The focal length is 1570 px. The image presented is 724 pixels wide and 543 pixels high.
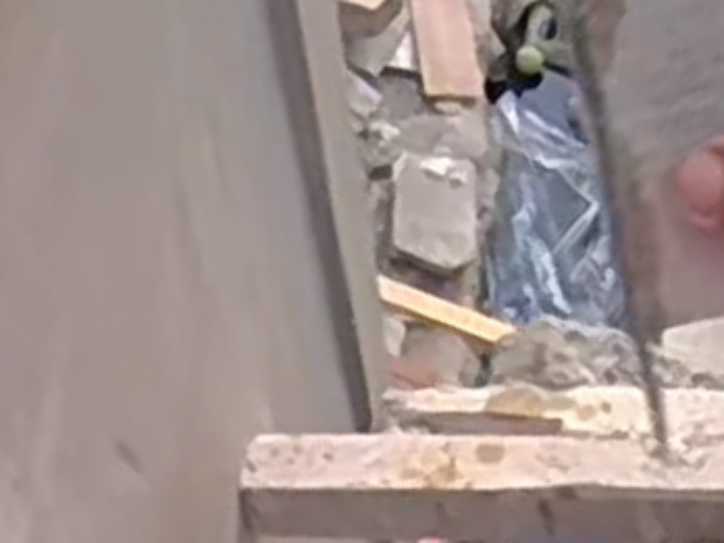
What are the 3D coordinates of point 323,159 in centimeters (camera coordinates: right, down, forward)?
(-2.4, -7.2, 100.8)

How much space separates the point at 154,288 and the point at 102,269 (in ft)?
0.238

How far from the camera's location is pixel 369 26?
2213mm

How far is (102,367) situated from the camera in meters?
0.615

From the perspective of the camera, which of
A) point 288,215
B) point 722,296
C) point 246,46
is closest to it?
point 722,296

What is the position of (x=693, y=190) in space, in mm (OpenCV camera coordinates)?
(74, -18, 349)

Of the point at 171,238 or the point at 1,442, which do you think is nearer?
the point at 1,442

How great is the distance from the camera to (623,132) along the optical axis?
1.147ft

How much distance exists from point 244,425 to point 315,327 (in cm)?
18.7

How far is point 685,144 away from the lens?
1.143 feet

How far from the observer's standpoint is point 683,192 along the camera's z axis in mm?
351

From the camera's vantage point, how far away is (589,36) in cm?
34.1

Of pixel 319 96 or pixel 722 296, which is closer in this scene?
pixel 722 296

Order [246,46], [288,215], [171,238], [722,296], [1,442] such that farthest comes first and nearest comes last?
[288,215] > [246,46] > [171,238] > [1,442] > [722,296]

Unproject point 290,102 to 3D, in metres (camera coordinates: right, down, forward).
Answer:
(-0.042, -0.099, 0.933)

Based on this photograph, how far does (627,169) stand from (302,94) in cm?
61.3

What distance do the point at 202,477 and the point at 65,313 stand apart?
0.230 m

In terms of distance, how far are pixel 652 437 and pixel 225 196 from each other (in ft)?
0.866

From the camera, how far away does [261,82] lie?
0.858 m

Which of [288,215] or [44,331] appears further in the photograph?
[288,215]

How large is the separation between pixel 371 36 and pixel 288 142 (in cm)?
136.6

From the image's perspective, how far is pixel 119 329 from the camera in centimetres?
64.2

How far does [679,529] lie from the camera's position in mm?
849
